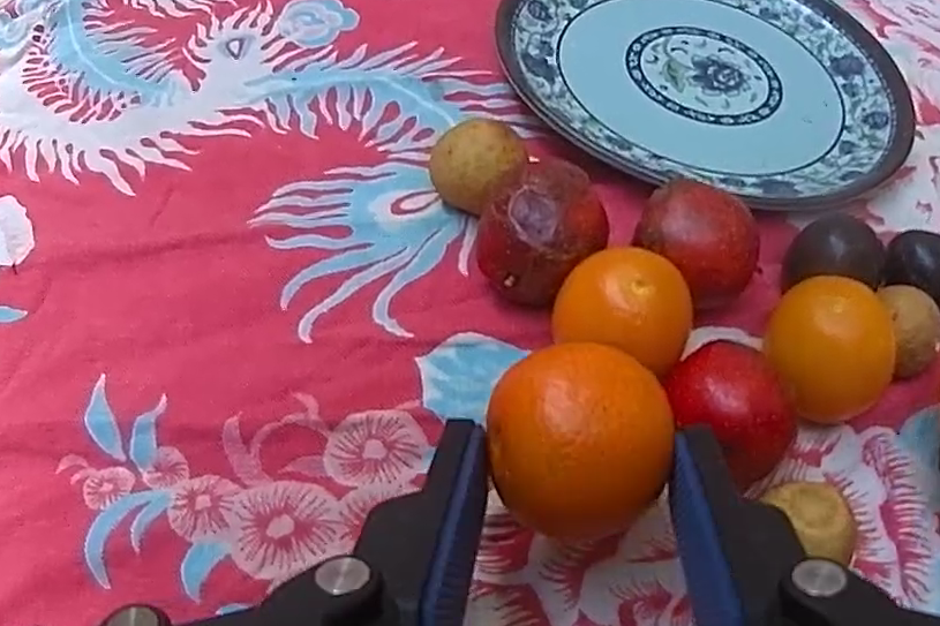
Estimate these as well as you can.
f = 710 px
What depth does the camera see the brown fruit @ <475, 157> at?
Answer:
17.6 cm
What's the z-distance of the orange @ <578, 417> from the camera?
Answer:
10.9 cm
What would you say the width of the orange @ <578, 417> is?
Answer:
3.1 cm
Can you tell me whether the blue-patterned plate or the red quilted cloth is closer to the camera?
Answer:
the red quilted cloth
